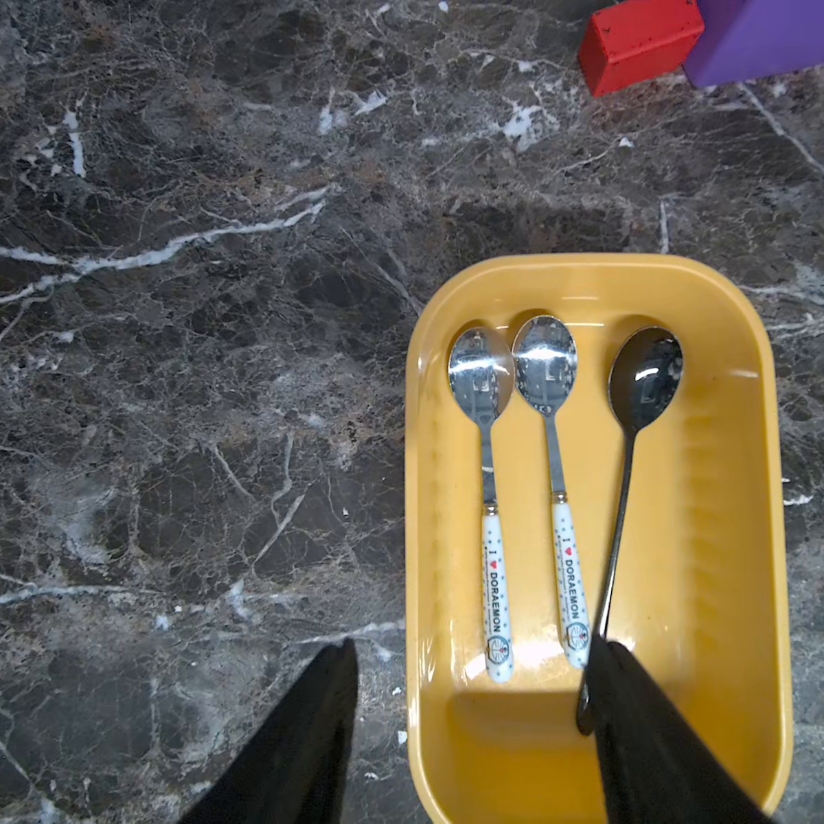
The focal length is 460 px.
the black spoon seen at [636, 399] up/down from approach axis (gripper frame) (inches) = down: 1.0
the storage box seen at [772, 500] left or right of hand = right
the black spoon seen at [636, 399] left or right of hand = right
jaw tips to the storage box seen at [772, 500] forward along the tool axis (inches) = 3.9
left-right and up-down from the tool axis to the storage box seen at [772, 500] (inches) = right: 5.3 / down: 1.5
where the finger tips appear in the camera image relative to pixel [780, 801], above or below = above
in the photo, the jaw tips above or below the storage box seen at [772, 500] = below
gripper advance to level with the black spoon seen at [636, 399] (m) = 0.162
